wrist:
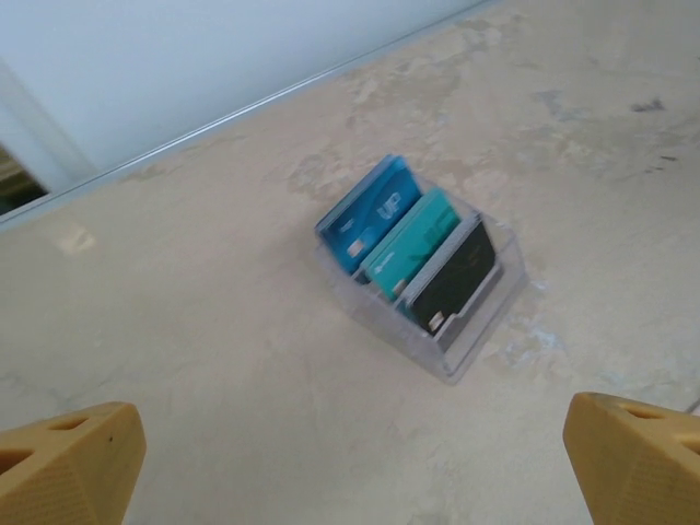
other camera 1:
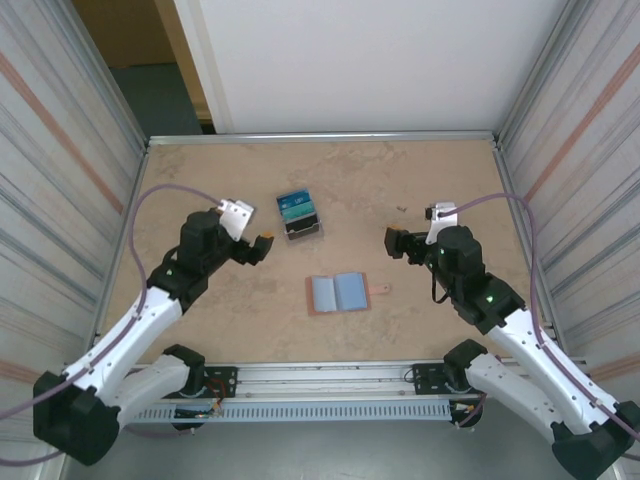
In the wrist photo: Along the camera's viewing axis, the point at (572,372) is 281 mm out.
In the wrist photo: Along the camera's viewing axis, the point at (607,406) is 81 mm out.
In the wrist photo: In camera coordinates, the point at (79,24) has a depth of 458 mm.
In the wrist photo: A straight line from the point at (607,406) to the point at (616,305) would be 264 mm long.
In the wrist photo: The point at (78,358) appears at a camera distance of 352 mm.
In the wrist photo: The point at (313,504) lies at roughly 261 mm from the camera.
